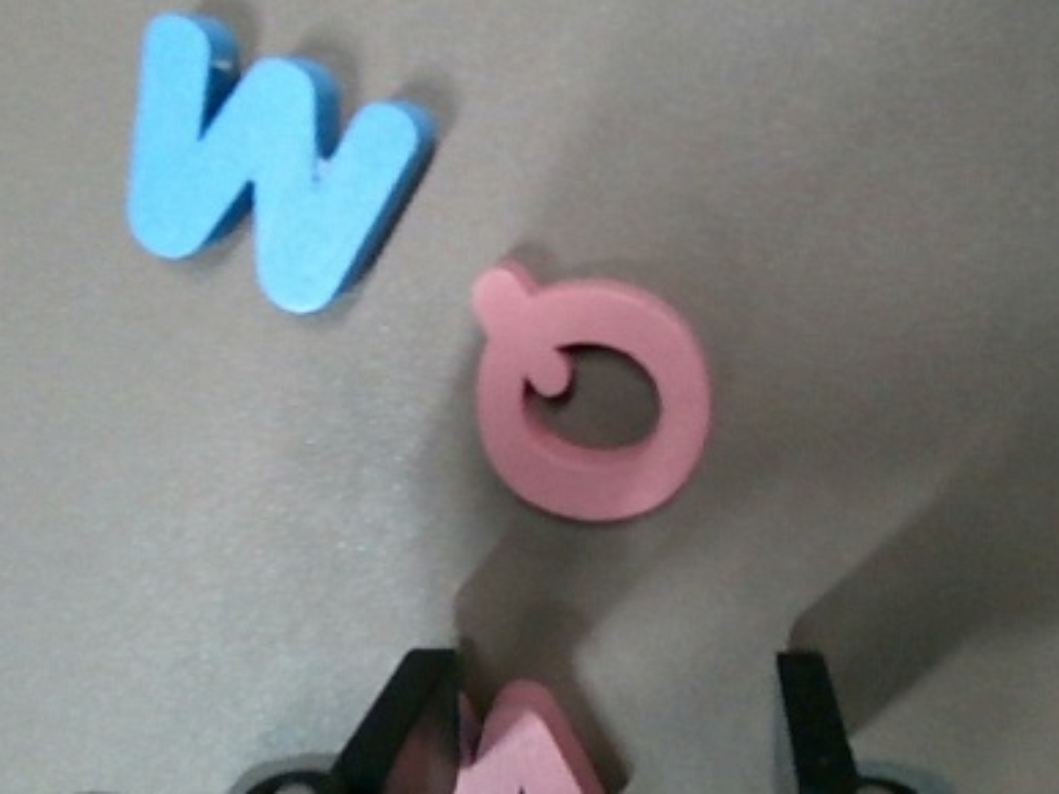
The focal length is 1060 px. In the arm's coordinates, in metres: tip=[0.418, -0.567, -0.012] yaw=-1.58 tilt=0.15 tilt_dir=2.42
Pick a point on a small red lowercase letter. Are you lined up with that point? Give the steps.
Small red lowercase letter: at (518, 759)
Spot straight below the gripper: (612, 738)
Offset right in the image ≈ -0.012 m
Offset up in the image ≈ 0.004 m
Image right, in the arm's axes = (cos(yaw), sin(yaw)) = (cos(-1.58), sin(-1.58)) = (-0.009, -1.000)
Image up, in the arm's axes = (-sin(yaw), cos(yaw)) = (1.000, -0.009)
Move = offset right · image right + offset up · image up = -0.012 · (-0.009, -1.000) + 0.004 · (1.000, -0.009) = (0.004, 0.012) m
Target = tip + move = (0.418, -0.567) + (0.004, 0.012) = (0.422, -0.555) m
Distance to move = √(0.004² + 0.012²) = 0.013 m
Lined up (within 0.02 m)? 0.013 < 0.02, so yes
